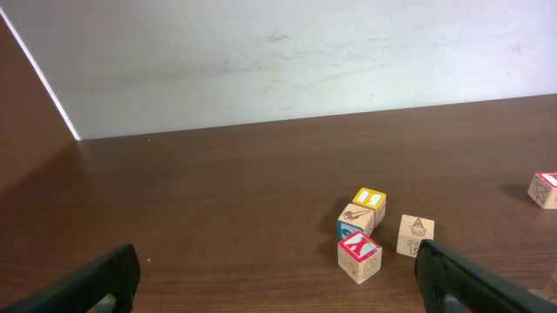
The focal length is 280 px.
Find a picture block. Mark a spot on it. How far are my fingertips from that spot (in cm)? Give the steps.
Where the fingertips would meet: pixel (276, 257), depth: about 9.5 cm
Picture block: pixel (360, 251), depth: about 26.1 cm
Ahead = object depth - fingertip depth = 26.1 - 9.5 = 16.6 cm
Right of the fingertips: about 7.6 cm
Down from the fingertips: about 5.4 cm
Straight-line distance = sqrt(ahead^2 + right^2 + down^2) = sqrt(16.6^2 + 7.6^2 + 5.4^2) = 19.0 cm
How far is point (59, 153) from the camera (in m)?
0.63
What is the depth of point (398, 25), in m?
0.52
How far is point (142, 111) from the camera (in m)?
0.64
